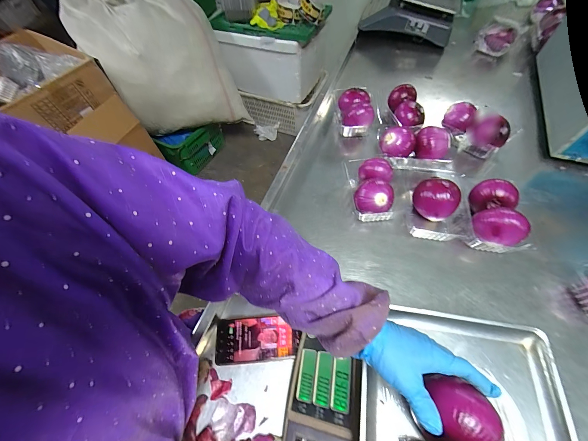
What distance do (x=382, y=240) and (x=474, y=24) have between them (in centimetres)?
138.6

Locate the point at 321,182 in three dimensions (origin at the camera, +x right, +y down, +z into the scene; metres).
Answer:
(0.072, -0.099, 0.647)

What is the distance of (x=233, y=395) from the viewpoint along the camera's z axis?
0.43 meters

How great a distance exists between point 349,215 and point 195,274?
1.359ft

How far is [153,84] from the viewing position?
1219 millimetres

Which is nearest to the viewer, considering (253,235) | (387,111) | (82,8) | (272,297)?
(253,235)

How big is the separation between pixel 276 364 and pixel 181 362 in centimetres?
20.9

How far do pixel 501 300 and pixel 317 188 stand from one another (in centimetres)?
44.5

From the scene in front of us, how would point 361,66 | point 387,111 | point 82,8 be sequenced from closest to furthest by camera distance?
1. point 387,111
2. point 361,66
3. point 82,8

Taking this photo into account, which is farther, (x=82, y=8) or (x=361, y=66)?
(x=82, y=8)

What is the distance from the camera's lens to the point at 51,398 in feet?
0.49

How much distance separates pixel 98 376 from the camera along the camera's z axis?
179 millimetres

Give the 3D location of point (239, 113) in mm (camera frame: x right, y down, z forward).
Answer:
(-328, -640, 1491)

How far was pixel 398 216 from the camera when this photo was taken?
0.58 metres

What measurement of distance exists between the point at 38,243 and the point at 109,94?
1270 mm

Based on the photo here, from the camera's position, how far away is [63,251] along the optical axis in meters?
0.16

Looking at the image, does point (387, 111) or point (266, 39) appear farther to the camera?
point (266, 39)

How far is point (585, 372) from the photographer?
1.400ft

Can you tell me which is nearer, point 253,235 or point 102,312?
point 102,312

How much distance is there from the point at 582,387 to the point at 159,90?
66.84 inches

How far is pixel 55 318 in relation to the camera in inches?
6.04

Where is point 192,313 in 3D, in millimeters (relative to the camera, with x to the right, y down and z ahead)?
(-209, 191, 510)

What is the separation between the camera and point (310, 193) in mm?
627
